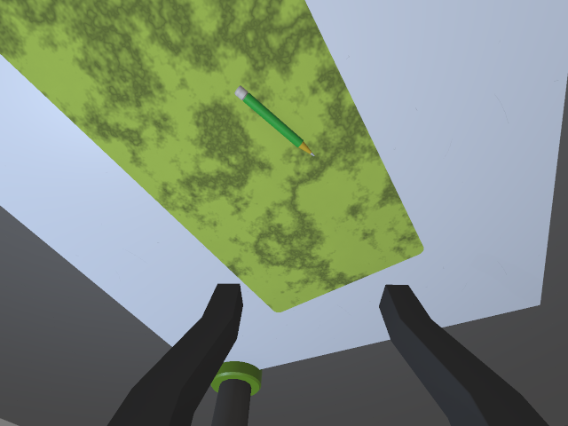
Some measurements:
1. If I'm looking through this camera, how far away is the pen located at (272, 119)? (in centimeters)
21.1 centimeters
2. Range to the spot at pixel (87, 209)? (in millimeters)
272 millimeters
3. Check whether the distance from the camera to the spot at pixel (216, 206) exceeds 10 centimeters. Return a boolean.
true
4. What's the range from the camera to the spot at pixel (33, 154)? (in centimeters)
23.9 centimeters
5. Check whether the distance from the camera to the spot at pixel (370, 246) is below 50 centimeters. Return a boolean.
true
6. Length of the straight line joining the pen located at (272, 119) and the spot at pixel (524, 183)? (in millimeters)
259 millimeters
